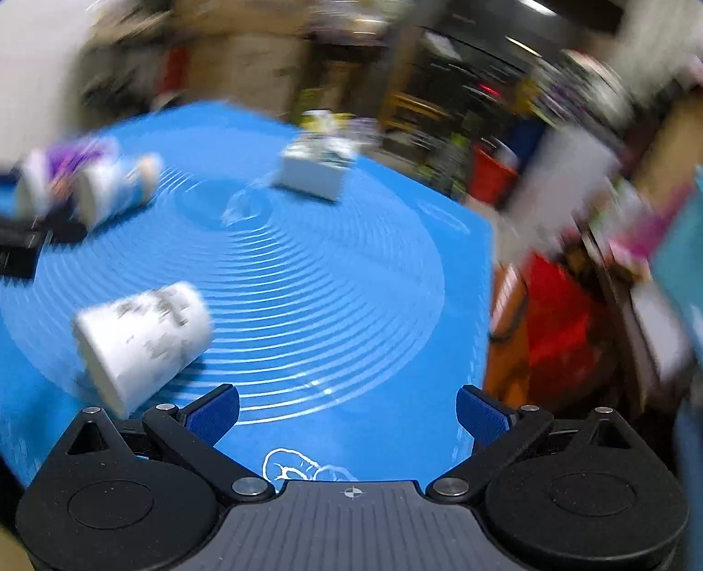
When the point at (401, 312) and the point at (220, 70) are compared by distance to the camera, the closer is the point at (401, 312).
The point at (589, 551) appears at a camera distance of 29 millimetres.
The distance between the lens and the point at (567, 222) is 1237 millimetres.
Of the pair the point at (606, 99) and the point at (229, 53), the one farther out is the point at (606, 99).
Measured from the camera, the point at (590, 427) is 69 millimetres away.
